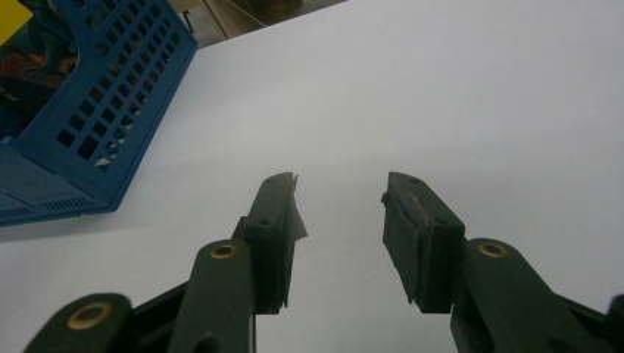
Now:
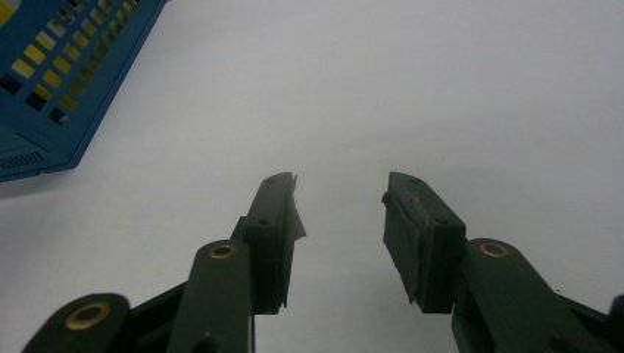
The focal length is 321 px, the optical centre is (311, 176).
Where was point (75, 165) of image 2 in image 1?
[116, 208]
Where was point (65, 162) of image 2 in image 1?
[107, 206]
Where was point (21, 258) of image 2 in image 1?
[67, 298]
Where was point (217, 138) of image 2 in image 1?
[251, 191]
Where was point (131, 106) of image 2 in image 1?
[167, 153]
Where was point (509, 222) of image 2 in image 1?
hidden
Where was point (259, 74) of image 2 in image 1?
[289, 129]
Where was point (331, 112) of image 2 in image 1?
[359, 172]
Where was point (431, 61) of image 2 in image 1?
[450, 127]
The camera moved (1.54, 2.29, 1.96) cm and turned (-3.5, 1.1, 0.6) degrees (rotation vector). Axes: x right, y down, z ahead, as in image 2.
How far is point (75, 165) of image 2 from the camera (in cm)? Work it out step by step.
Same point in image 1: (116, 208)
Lens distortion: small
Without the rotation = (116, 208) rotated by (3.5, -1.1, -0.6) degrees = (109, 191)
Parallax in x = 109 - 75 = 34 px
Pixels from centre = 109 - 311 = -202 px
Depth = (focal length · move right - pixels from centre · move ahead) / parallax = (321 · 1.54 - (-202) · 1.96) / 34 = (494.34 - (-395.92)) / 34 = 890.26 / 34 = 26.2 cm
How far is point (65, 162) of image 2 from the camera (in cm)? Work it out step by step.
Same point in image 1: (107, 206)
Lens distortion: small
Without the rotation = (107, 206) rotated by (3.5, -1.1, -0.6) degrees = (99, 189)
Parallax in x = 99 - 65 = 34 px
Pixels from centre = 99 - 311 = -212 px
Depth = (focal length · move right - pixels from centre · move ahead) / parallax = (321 · 1.54 - (-212) · 1.96) / 34 = (494.34 - (-415.52)) / 34 = 909.86 / 34 = 26.8 cm
